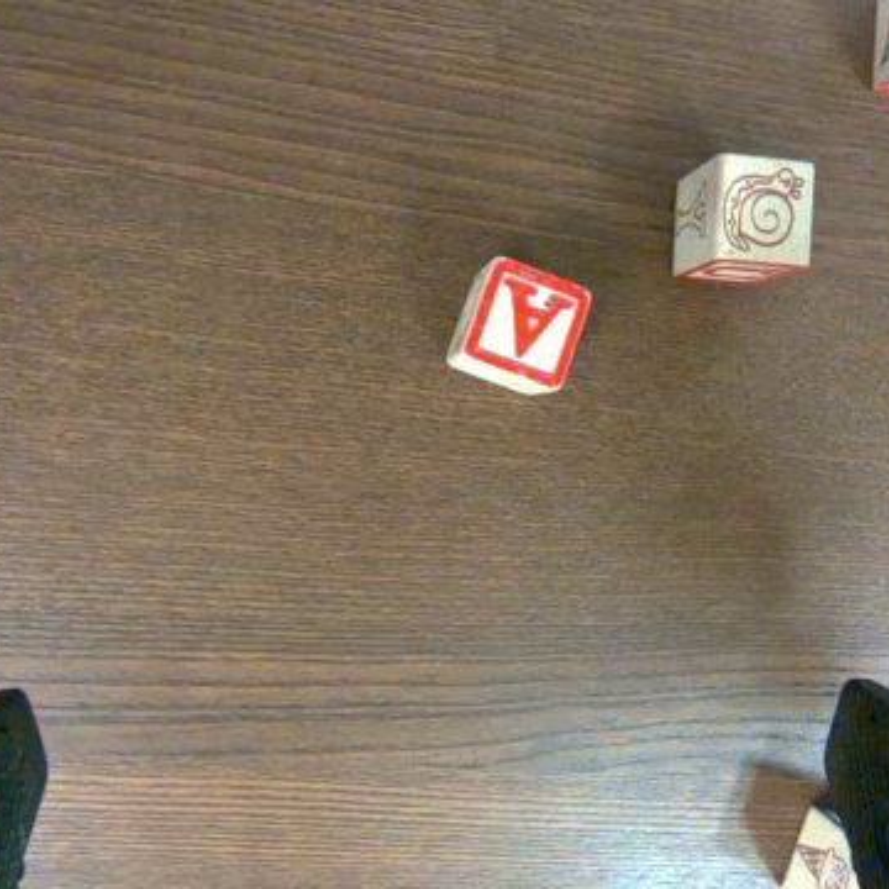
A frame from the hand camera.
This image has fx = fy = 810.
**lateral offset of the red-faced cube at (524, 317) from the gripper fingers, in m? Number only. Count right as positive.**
+0.024

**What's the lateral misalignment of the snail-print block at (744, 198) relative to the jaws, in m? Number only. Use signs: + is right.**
+0.089

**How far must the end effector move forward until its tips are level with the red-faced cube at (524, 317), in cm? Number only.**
14.6

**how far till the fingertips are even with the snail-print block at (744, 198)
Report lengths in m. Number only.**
0.170

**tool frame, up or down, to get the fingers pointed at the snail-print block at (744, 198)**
up

